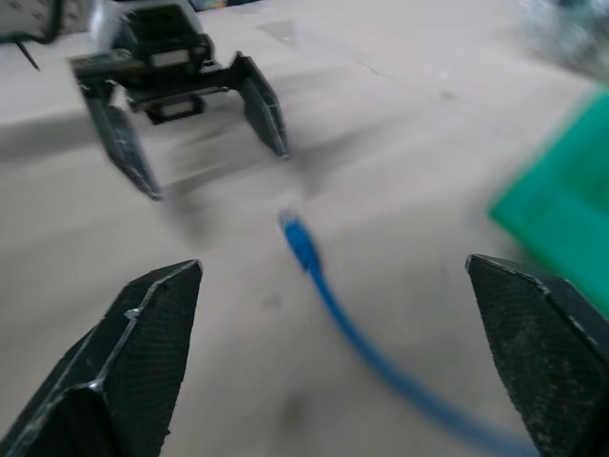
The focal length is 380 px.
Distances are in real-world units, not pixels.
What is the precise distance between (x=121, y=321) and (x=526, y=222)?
0.162 m

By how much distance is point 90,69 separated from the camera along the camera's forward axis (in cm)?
18.7

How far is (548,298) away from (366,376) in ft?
0.270

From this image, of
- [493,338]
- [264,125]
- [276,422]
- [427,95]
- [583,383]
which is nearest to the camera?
[583,383]

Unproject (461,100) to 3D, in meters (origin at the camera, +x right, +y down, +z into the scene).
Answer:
(0.139, -0.110, 0.319)

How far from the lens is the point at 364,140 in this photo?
0.876ft

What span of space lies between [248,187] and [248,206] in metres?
0.019

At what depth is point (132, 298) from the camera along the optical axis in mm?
72

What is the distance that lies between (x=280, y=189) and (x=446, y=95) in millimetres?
195

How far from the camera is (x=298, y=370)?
0.458 ft

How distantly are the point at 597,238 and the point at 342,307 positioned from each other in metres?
0.106

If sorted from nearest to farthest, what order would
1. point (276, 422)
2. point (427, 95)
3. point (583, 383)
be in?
point (583, 383) → point (276, 422) → point (427, 95)

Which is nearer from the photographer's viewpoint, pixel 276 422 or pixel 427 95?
pixel 276 422

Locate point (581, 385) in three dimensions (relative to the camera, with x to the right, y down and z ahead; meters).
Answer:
(0.046, 0.026, 0.061)

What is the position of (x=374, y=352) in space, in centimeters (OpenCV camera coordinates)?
(2.9, 4.8, 14.4)

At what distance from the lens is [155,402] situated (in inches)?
2.74

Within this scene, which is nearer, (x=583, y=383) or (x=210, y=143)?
(x=583, y=383)

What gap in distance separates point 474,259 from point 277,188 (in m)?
0.148

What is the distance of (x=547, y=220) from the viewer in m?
0.158

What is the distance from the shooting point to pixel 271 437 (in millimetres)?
120

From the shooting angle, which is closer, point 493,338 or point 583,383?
point 583,383

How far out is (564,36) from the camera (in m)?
0.331

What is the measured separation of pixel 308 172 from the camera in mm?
239
